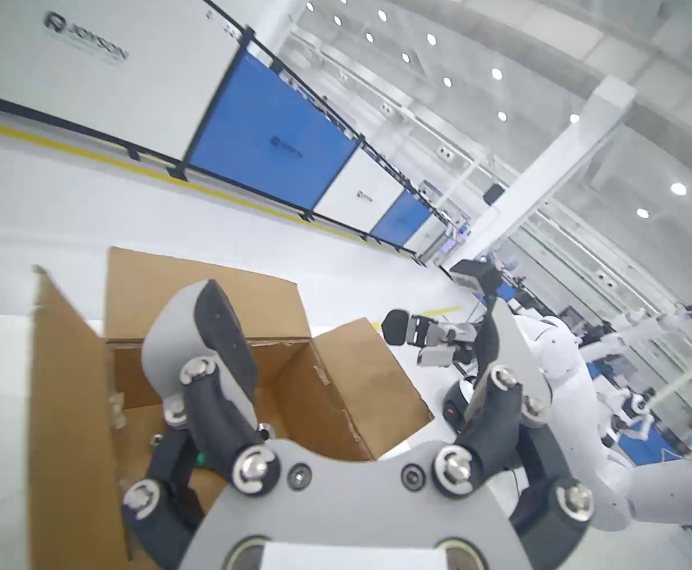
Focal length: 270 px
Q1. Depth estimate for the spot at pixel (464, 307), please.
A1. Maybe 579.3 centimeters.

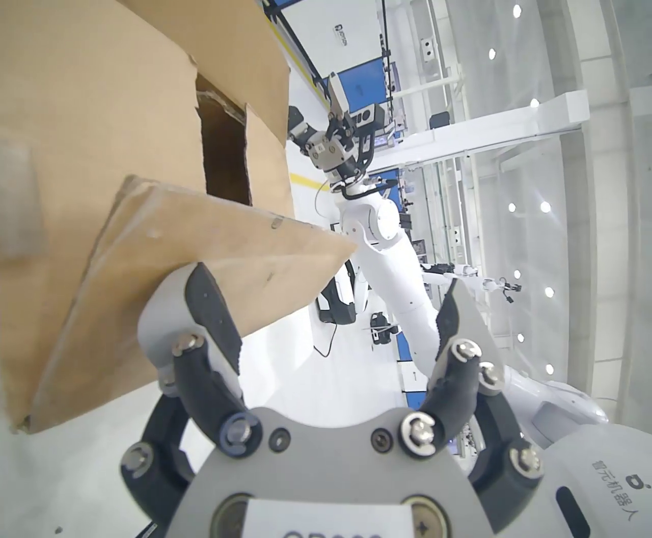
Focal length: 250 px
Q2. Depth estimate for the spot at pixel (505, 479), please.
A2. Maybe 6.1 centimeters.

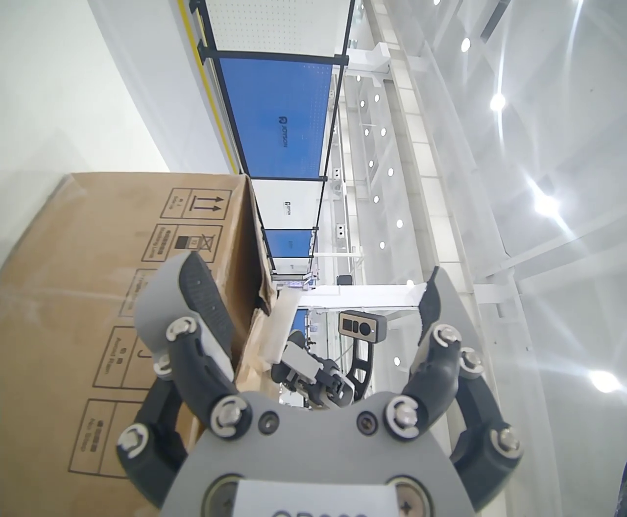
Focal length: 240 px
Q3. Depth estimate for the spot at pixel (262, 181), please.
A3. Maybe 318.9 centimeters.

